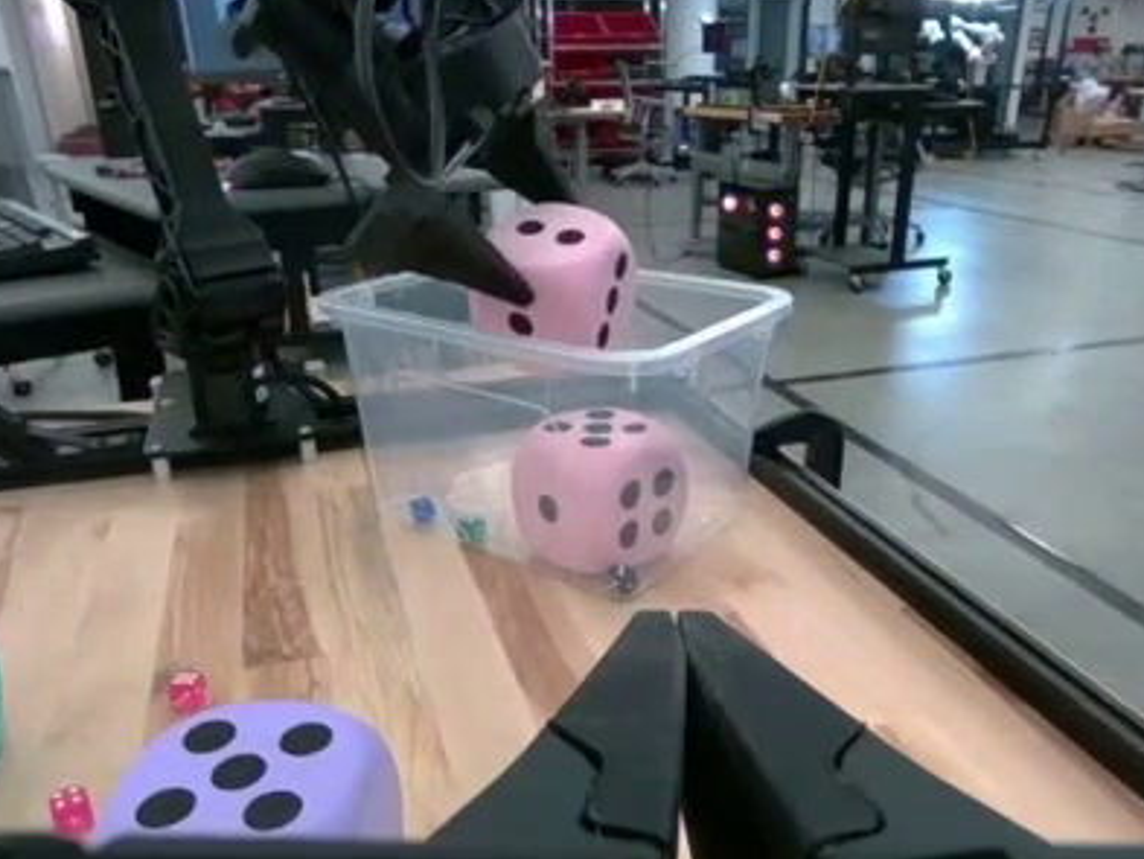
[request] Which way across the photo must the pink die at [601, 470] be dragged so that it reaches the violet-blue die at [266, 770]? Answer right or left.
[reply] left
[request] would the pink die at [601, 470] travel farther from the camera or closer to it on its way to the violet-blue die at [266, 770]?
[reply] closer
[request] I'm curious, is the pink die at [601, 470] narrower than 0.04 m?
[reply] Nope.
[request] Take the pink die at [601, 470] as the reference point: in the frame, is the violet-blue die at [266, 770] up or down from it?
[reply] down
